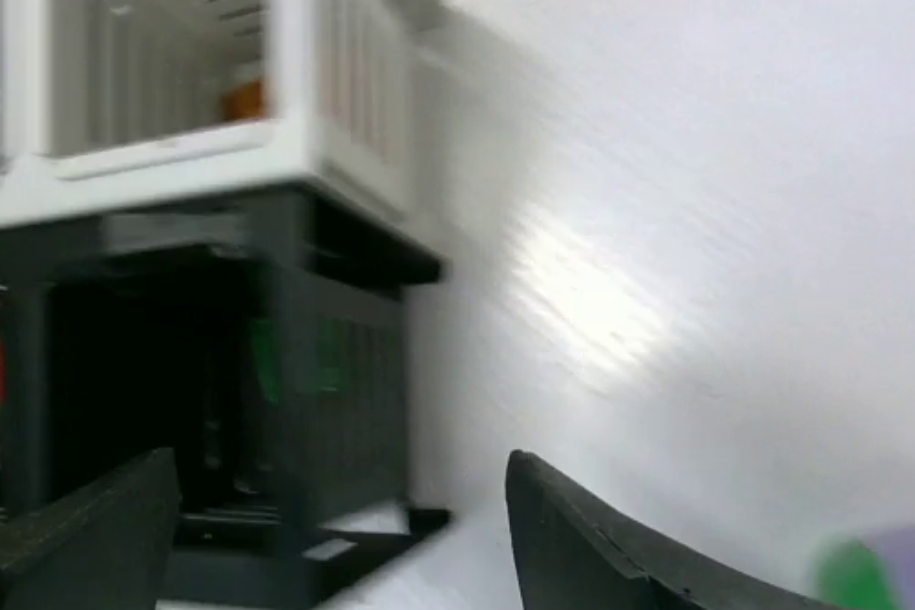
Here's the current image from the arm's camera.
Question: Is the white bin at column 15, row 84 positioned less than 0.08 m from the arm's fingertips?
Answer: Nope

